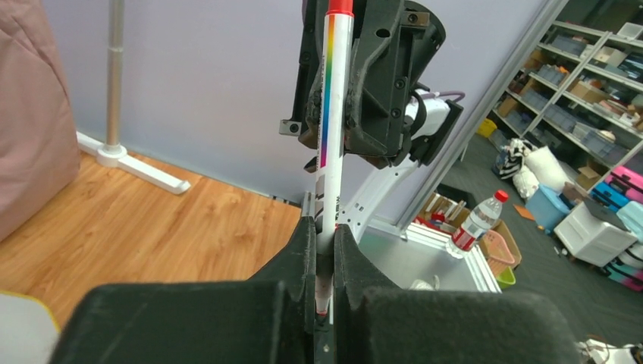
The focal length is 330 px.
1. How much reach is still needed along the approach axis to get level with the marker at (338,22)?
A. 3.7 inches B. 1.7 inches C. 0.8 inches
B. 1.7 inches
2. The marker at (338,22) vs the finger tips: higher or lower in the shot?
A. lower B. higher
B. higher
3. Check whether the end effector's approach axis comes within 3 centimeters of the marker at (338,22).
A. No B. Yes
A. No
